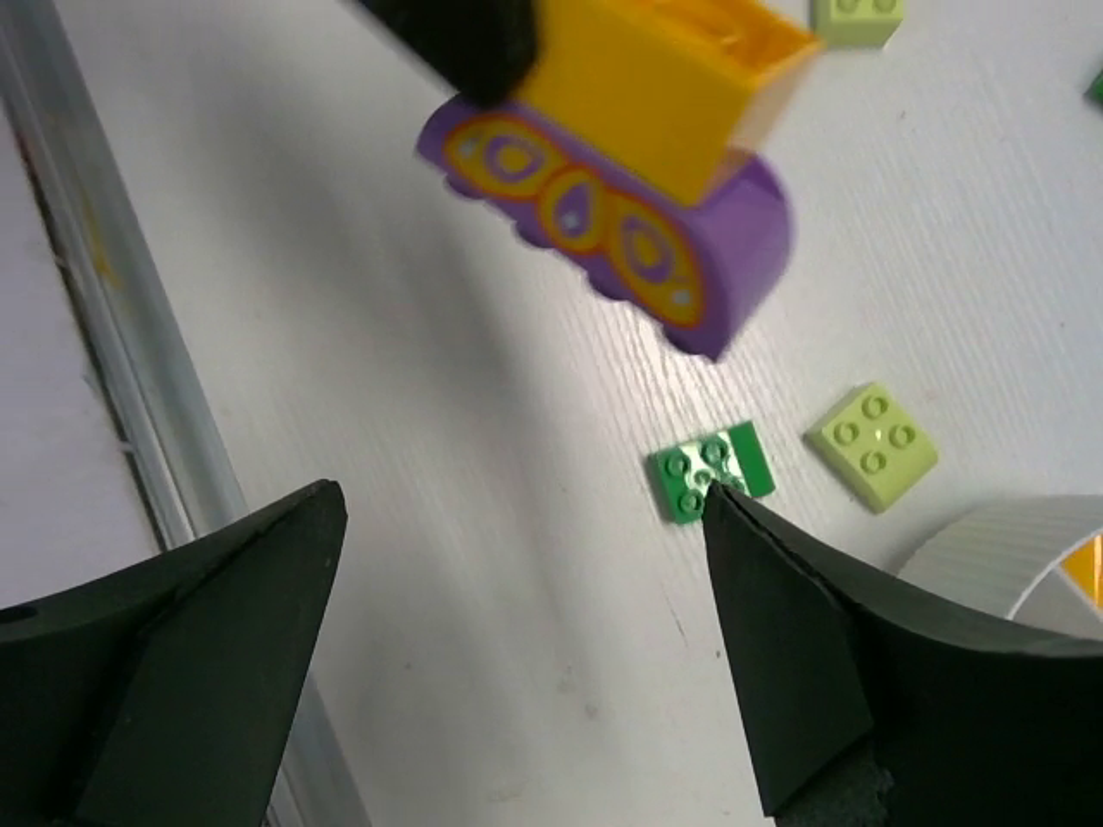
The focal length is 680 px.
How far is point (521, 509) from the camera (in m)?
0.296
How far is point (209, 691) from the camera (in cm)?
9.3
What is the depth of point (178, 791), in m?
0.086
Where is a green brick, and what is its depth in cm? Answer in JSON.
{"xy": [867, 438], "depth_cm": 27.6}
